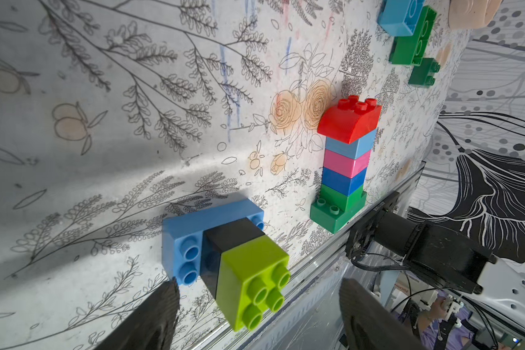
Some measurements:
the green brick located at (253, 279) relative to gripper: left 1 mm, then up 3 mm, then forward 2 mm
